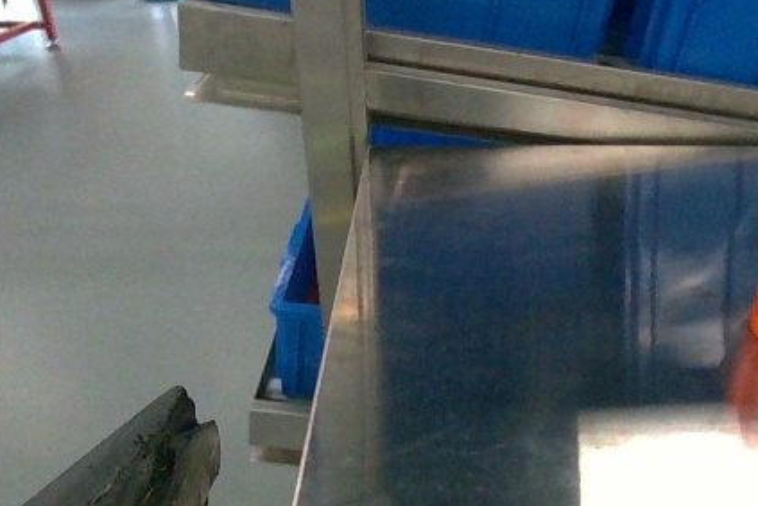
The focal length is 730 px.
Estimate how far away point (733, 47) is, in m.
0.78
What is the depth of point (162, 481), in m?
0.09
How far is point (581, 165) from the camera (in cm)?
69.8
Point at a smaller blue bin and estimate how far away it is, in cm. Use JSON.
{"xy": [294, 305], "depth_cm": 96.7}
